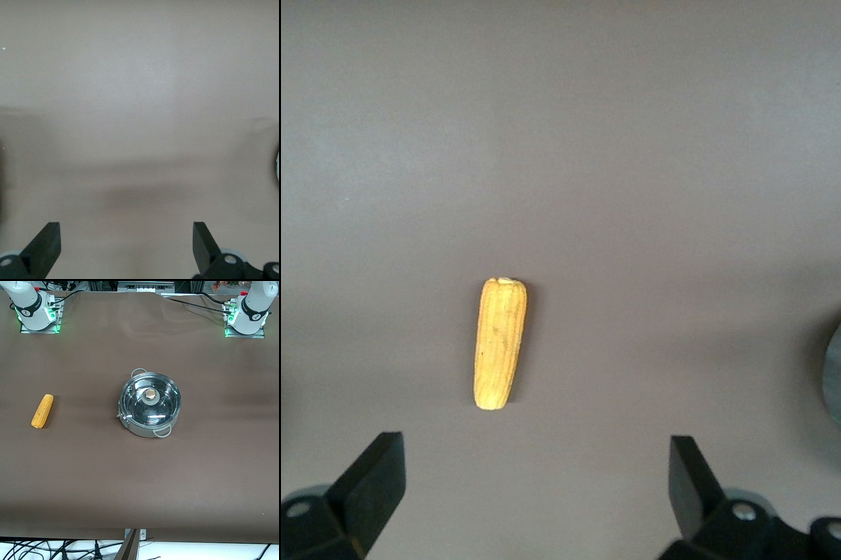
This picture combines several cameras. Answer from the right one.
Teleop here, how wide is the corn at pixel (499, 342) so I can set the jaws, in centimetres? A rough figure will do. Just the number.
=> 5
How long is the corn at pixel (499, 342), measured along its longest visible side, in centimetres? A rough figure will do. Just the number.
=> 15
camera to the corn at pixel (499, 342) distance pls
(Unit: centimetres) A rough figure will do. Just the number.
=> 50
